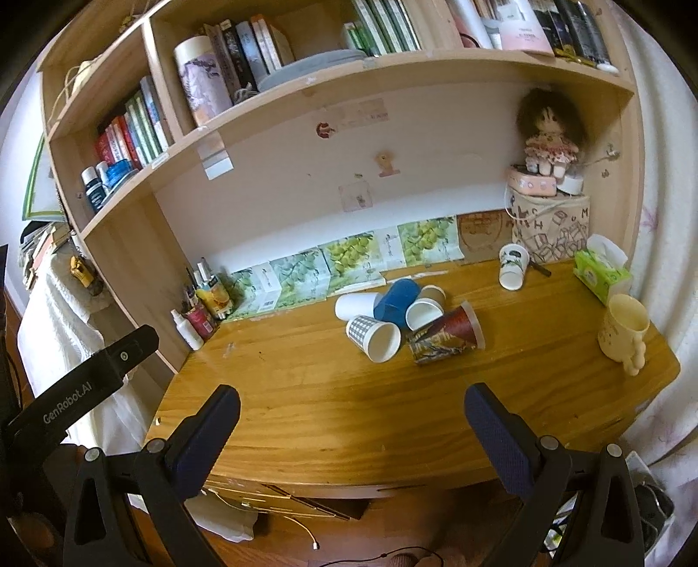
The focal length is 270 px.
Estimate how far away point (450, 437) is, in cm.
31.5
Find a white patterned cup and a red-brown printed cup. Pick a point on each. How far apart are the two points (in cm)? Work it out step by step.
White patterned cup: pixel (513, 266), depth ≈ 46.7 cm
Red-brown printed cup: pixel (445, 336), depth ≈ 38.0 cm
Offset across the image ≈ 22.3 cm
Depth offset = 46.7 - 38.0 = 8.7 cm
Total distance = √(offset across the image² + depth offset²) = √(22.3² + 8.7²) = 23.9 cm
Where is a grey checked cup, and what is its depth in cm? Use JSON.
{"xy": [373, 334], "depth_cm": 42.4}
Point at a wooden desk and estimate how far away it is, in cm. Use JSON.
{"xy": [327, 393], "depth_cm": 43.5}
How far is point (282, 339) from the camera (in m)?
0.585
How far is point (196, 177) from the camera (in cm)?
55.6
